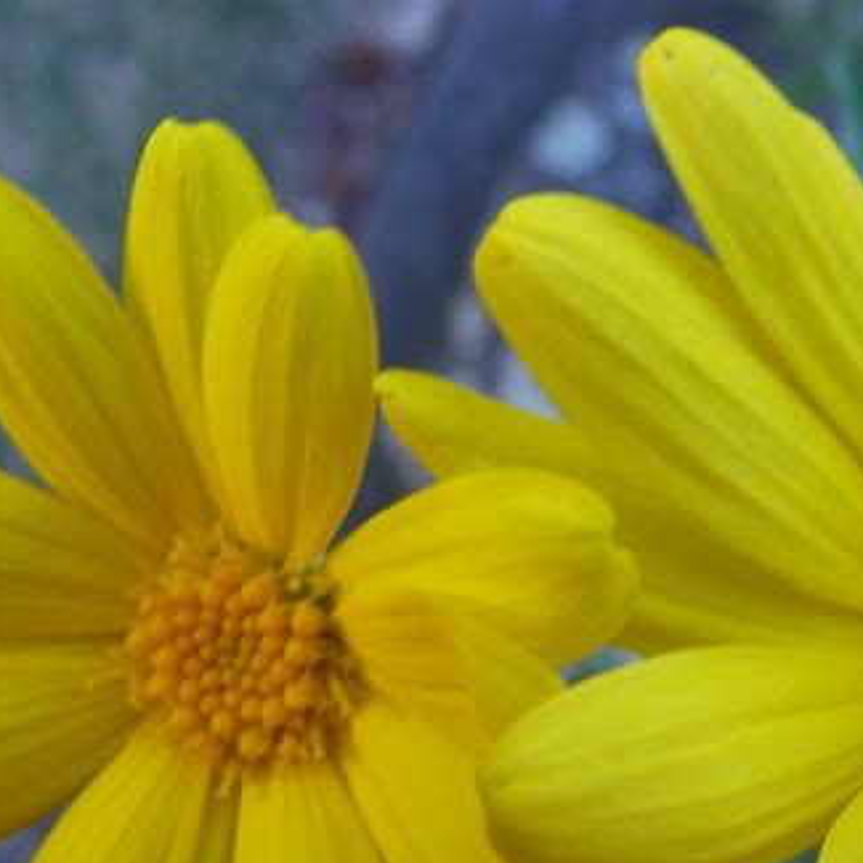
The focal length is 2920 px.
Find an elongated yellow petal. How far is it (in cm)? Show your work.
Location: (643, 521)
Opposite edges: (389, 373), (803, 638)
Apparent size = sqrt((803 - 389)**2 + (638 - 373)**2) = 492 px
Real size ~ 2.3 cm
Depth = focal length * real size / apparent size = 2920 * 2.3 / 492 = 13.7 cm
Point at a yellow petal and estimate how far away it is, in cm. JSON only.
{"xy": [816, 269], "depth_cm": 13.7}
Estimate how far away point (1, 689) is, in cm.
15.3
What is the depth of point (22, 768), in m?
0.15
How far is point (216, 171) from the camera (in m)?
0.14
